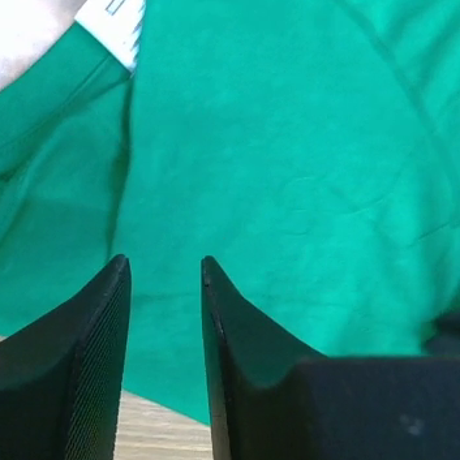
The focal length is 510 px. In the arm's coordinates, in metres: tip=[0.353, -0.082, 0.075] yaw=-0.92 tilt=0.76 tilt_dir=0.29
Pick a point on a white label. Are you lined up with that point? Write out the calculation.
White label: pixel (110, 14)
Where the gripper would land, going straight down: (124, 230)
Error right in the image: about -0.004 m
Error up in the image: about 0.080 m
Image right, in the arm's axes = (cos(yaw), sin(yaw)) = (cos(-0.92), sin(-0.92)) = (0.606, -0.796)
Image up, in the arm's axes = (-sin(yaw), cos(yaw)) = (0.796, 0.606)
Move = error right * image right + error up * image up = -0.004 * (0.606, -0.796) + 0.080 * (0.796, 0.606) = (0.061, 0.052) m
Target = tip + move = (0.353, -0.082) + (0.061, 0.052) = (0.414, -0.030) m
Distance to move = sqrt(0.061^2 + 0.052^2) = 0.080 m
Lined up (within 0.02 m)? 0.080 >= 0.02, so no
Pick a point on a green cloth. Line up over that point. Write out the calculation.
Green cloth: pixel (353, 116)
Where the gripper would land, going straight down: (124, 230)
Error right in the image: about 0.101 m
Error up in the image: about 0.044 m
Image right, in the arm's axes = (cos(yaw), sin(yaw)) = (cos(-0.92), sin(-0.92)) = (0.606, -0.796)
Image up, in the arm's axes = (-sin(yaw), cos(yaw)) = (0.796, 0.606)
Move = error right * image right + error up * image up = 0.101 * (0.606, -0.796) + 0.044 * (0.796, 0.606) = (0.096, -0.054) m
Target = tip + move = (0.353, -0.082) + (0.096, -0.054) = (0.449, -0.136) m
Distance to move = sqrt(0.096^2 + (-0.054)^2) = 0.110 m
Lined up before moving (within 0.02 m)? 0.110 >= 0.02, so no
